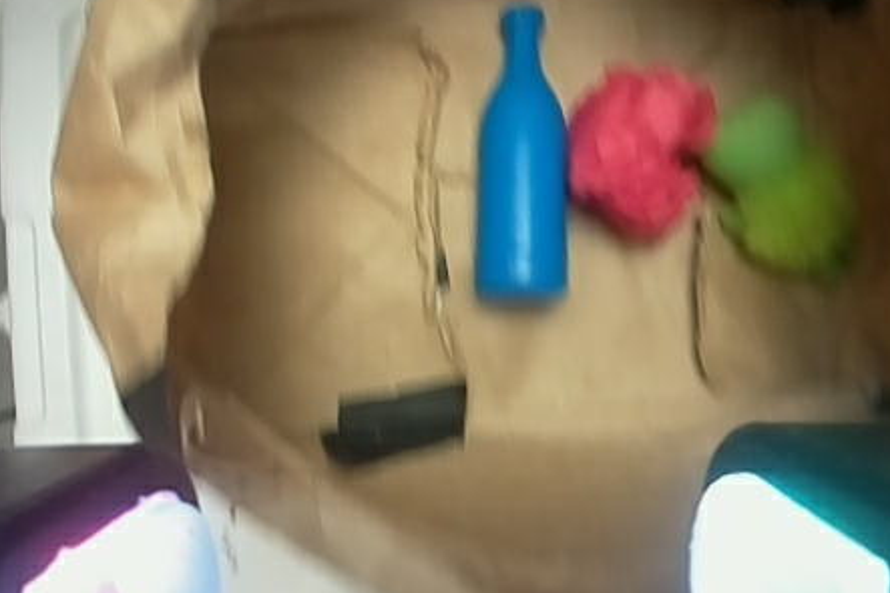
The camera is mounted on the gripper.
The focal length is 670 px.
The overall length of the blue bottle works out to 115 mm.
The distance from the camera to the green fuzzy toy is 230 mm.
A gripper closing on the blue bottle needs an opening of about 31 mm.
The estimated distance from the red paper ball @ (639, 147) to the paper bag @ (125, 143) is 156 mm.
